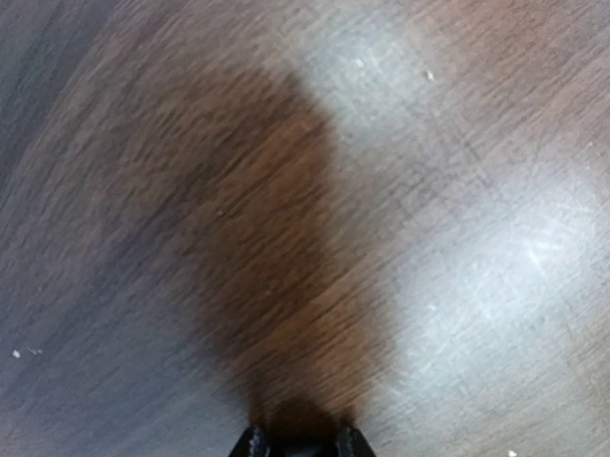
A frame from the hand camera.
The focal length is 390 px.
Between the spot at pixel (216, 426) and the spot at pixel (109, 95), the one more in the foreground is the spot at pixel (109, 95).
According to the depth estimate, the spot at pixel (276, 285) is 0.080 m from the camera.
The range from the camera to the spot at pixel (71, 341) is 0.084 m.
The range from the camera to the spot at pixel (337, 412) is 0.089 m.
